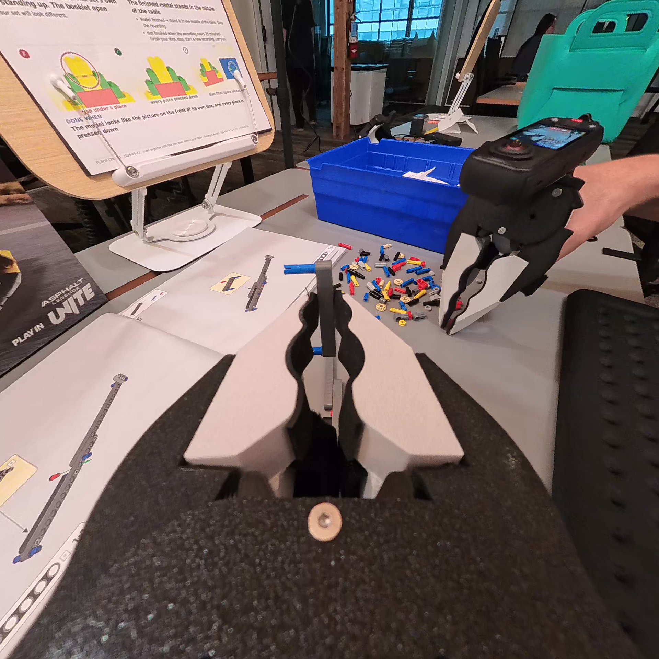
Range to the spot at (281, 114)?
27.8 inches
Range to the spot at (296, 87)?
174.2 inches
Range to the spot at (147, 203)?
81.5 inches
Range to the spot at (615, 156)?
108.6 inches
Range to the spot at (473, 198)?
10.1 inches
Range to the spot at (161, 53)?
13.2 inches
